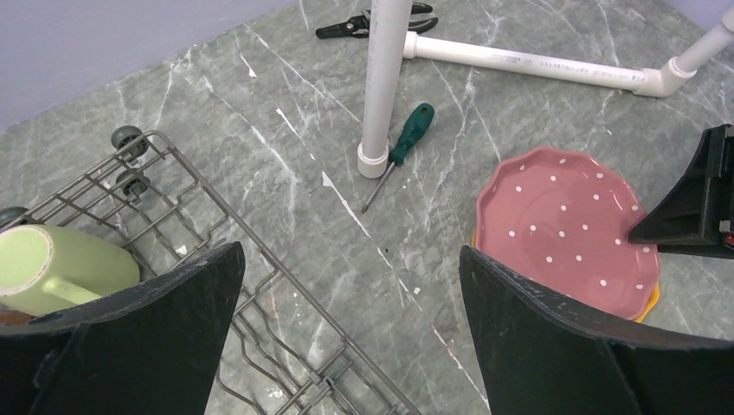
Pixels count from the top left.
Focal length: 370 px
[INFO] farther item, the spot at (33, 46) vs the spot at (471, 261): the spot at (33, 46)
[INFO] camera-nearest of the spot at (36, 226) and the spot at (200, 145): the spot at (36, 226)
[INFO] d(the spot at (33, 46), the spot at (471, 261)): 538 millimetres
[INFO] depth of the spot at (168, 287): 96 millimetres
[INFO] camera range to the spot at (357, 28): 527 millimetres
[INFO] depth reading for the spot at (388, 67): 269 millimetres
